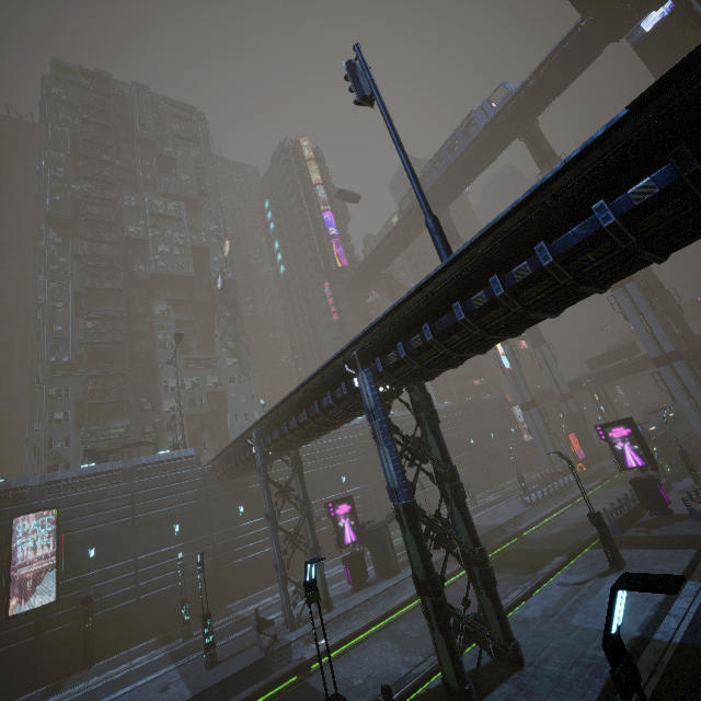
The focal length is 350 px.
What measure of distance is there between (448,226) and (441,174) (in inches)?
351

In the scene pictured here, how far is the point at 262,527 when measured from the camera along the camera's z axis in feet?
113

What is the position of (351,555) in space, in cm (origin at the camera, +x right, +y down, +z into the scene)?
(4, 1457, 2486)

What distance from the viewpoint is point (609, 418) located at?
54.1 meters

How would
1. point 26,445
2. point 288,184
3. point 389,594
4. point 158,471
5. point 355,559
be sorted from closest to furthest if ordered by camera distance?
point 389,594 → point 355,559 → point 158,471 → point 26,445 → point 288,184

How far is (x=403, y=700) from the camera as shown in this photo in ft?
43.1

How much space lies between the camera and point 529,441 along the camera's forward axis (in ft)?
194

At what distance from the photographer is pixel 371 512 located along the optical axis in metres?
41.1

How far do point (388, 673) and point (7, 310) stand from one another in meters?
90.7

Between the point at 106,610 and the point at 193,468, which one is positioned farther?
the point at 193,468

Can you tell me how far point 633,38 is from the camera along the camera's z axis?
36.8m

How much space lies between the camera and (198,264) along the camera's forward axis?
5938 centimetres

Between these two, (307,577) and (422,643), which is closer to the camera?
(307,577)

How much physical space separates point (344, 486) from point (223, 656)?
72.3 feet

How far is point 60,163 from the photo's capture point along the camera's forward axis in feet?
178

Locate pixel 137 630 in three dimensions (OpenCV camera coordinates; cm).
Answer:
(-1636, 2150, 2692)

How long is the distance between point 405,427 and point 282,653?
3299cm

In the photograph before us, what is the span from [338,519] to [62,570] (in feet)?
68.3

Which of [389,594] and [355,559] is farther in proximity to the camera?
[355,559]

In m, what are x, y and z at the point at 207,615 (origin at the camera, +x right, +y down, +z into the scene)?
(-7.98, 14.76, 19.56)

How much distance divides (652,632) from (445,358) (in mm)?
11369

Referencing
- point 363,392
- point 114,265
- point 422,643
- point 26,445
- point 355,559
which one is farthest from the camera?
point 114,265

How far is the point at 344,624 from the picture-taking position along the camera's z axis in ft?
68.0
